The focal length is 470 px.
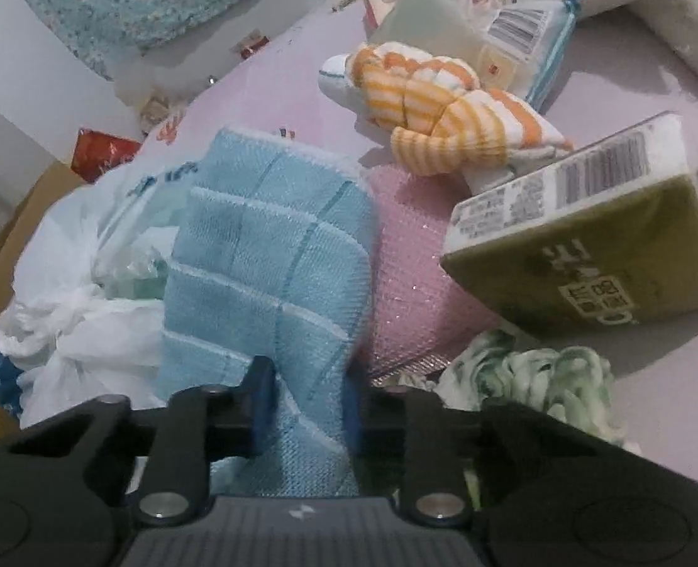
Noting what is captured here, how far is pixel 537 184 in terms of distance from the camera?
0.377ft

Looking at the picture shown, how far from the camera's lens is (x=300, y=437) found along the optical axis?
0.120 metres

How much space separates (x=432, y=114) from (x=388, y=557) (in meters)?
0.165

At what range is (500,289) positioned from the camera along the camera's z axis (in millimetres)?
130

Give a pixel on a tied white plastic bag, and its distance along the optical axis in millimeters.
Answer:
(76,283), 223 millimeters

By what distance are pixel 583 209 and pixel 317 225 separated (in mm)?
73

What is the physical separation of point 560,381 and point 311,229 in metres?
0.080

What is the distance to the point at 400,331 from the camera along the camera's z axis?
0.578 ft

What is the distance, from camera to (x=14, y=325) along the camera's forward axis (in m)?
0.215

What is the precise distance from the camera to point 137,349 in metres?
0.191

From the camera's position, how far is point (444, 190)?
0.202 metres

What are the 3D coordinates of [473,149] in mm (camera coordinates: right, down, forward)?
(46, -48, 163)

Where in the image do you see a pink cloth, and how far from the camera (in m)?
[412, 276], 0.185 m

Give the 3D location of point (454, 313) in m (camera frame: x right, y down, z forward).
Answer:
(0.038, 0.011, 0.168)

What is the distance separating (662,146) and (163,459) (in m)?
0.119

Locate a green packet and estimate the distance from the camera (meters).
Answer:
(604, 245), 0.102 meters

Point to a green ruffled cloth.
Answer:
(535, 371)

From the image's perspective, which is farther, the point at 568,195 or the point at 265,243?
the point at 265,243

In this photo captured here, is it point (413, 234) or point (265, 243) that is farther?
point (413, 234)

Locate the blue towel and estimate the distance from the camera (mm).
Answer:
[271,264], 135 mm

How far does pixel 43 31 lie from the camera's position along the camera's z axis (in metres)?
1.450

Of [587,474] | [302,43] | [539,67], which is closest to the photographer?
[587,474]
